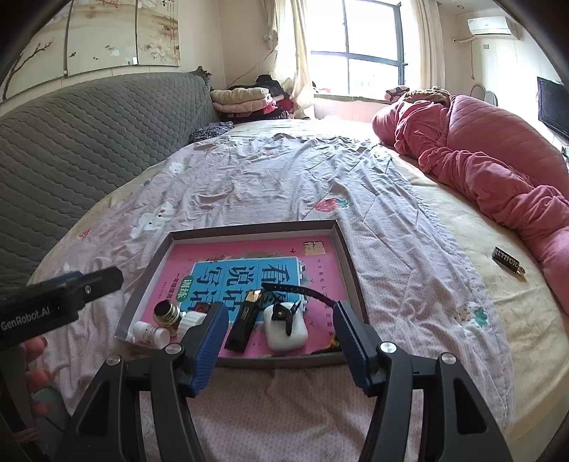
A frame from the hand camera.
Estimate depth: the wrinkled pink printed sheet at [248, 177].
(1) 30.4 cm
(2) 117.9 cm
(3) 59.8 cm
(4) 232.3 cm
(3) 59.8 cm

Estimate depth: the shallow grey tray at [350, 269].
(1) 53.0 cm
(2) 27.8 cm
(2) 27.8 cm

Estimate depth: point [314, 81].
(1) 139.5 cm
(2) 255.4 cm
(2) 255.4 cm

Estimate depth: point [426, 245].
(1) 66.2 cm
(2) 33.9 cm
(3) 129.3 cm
(2) 33.9 cm

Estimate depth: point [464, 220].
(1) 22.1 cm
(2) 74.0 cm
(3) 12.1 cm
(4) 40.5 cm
(4) 40.5 cm

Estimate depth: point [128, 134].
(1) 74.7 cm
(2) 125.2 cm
(1) 74.7 cm

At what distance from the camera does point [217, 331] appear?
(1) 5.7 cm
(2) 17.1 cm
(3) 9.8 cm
(3) 9.8 cm

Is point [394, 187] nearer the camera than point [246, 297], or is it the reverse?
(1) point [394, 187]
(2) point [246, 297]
(2) point [246, 297]

